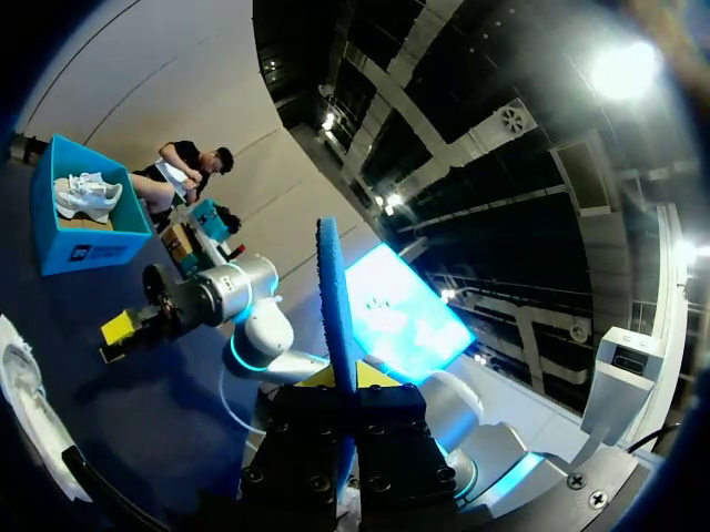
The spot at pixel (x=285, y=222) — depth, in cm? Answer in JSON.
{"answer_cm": 217.2}
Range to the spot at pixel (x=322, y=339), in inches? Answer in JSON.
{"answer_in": 80.4}
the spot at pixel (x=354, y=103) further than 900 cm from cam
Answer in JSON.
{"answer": false}
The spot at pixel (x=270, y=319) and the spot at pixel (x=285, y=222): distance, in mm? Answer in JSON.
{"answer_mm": 1933}
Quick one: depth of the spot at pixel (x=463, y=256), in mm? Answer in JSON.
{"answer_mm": 5884}
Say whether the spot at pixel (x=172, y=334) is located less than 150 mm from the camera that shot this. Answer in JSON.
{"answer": false}
